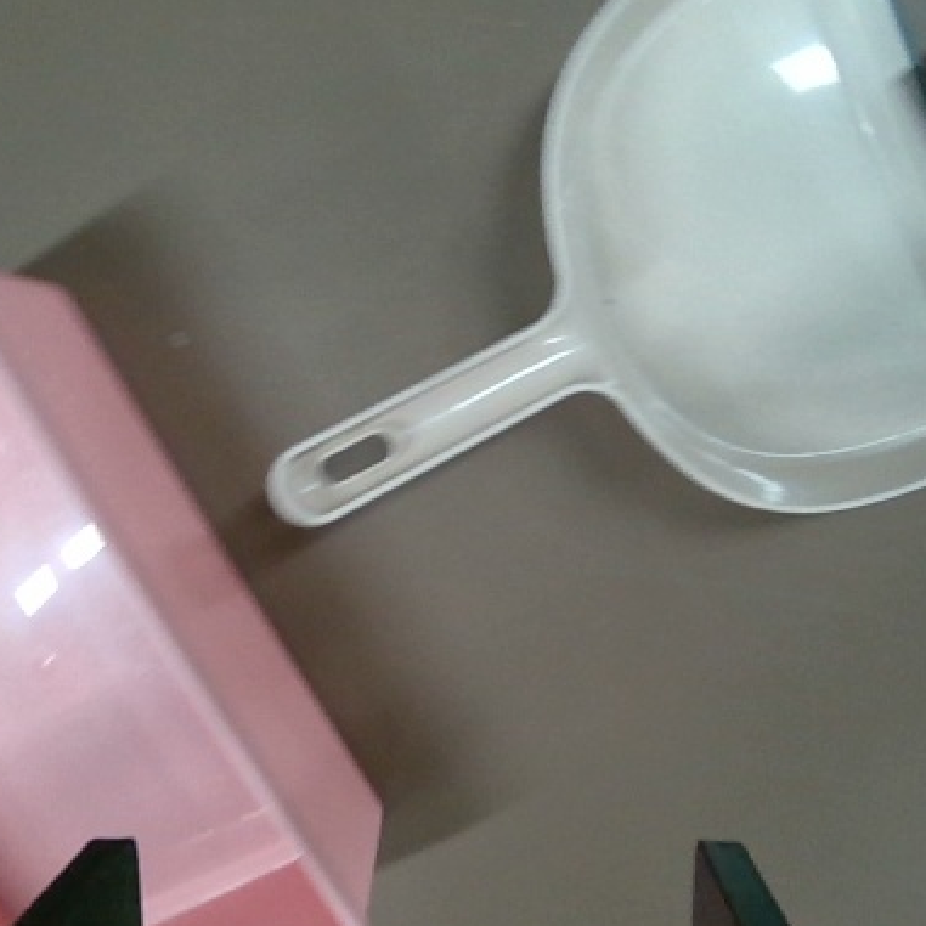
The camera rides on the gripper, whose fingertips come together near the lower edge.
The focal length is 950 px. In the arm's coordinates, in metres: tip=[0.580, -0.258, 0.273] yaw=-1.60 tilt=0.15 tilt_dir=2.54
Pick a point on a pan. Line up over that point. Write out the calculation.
Pan: at (778, 300)
Going straight down, the gripper lands at: (502, 548)
Error right in the image ~ 0.118 m
Error up in the image ~ 0.108 m
Image right, in the arm's axes = (cos(yaw), sin(yaw)) = (cos(-1.60), sin(-1.60)) = (-0.029, -1.000)
Image up, in the arm's axes = (-sin(yaw), cos(yaw)) = (1.000, -0.029)
Move = error right * image right + error up * image up = 0.118 * (-0.029, -1.000) + 0.108 * (1.000, -0.029) = (0.105, -0.121) m
Goal = tip + move = (0.580, -0.258) + (0.105, -0.121) = (0.685, -0.379) m
Distance to move = sqrt(0.105**2 + (-0.121)**2) = 0.160 m
Lined up before the move (within 0.02 m)? 0.160 >= 0.02, so no
